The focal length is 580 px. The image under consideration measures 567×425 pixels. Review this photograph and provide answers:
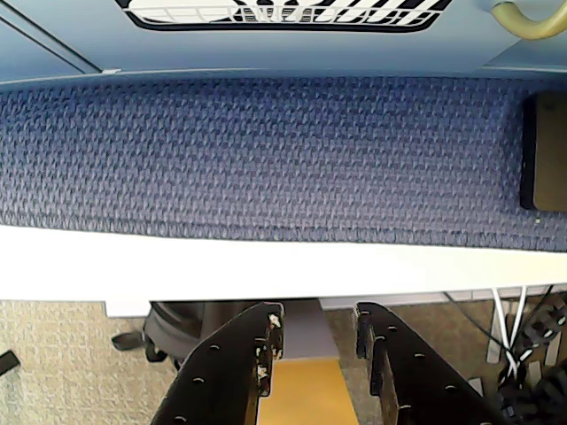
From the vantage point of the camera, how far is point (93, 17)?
201mm

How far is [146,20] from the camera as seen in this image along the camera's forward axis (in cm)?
20.7

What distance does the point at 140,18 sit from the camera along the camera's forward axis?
204 mm

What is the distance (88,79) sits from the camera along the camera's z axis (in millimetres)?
282

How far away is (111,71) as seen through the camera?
277 mm

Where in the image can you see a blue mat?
[267,150]
